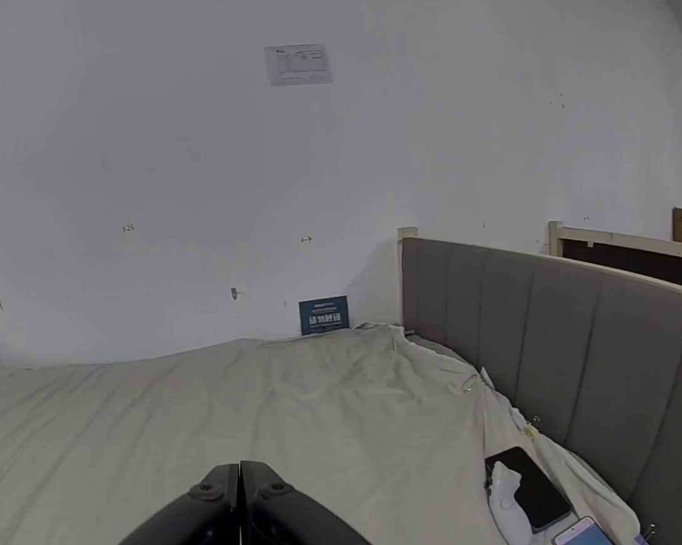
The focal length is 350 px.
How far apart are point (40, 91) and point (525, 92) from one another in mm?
2009

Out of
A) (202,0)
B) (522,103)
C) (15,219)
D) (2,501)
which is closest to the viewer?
(2,501)

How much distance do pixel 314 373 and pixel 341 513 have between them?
475 millimetres

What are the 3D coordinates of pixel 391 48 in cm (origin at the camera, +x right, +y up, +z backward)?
(24.5, 86.8, -123.3)

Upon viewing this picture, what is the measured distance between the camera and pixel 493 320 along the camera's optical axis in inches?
28.66

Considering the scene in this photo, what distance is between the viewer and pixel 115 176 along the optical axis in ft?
3.376

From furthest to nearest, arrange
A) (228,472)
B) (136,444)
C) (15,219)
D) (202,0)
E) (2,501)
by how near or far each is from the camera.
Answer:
(202,0) > (15,219) > (136,444) > (2,501) > (228,472)

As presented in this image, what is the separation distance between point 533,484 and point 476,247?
21.03 inches

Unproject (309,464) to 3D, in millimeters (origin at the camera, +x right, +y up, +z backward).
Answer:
(-39, -322, -539)

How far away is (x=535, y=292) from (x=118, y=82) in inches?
54.25

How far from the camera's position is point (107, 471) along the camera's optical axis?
47.0 centimetres

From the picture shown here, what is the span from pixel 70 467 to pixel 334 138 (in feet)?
4.065

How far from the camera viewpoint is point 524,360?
62.2 centimetres

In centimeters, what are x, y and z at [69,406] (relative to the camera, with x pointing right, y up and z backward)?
(-69.8, -34.9, -68.7)

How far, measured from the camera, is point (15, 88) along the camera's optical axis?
0.850 m

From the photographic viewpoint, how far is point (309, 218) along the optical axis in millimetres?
1233

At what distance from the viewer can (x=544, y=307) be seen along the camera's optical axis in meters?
0.579

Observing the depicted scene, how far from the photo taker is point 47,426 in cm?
57.7

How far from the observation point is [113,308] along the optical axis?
107.6 centimetres

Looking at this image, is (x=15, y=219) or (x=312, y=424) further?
(x=15, y=219)

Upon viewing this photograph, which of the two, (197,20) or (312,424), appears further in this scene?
(197,20)

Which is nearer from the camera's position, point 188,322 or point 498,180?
point 188,322

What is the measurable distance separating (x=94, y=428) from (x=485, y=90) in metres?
1.799
